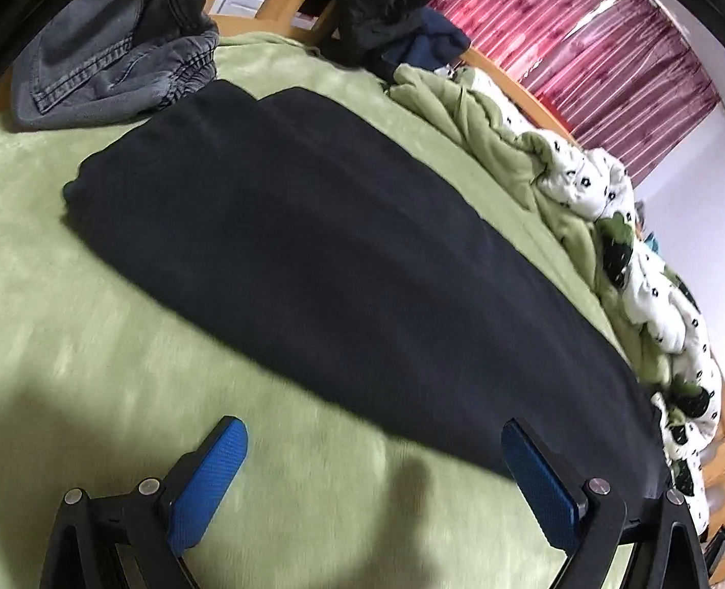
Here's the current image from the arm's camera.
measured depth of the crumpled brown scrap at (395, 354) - not found
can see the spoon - no
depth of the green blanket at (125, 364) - 9 cm
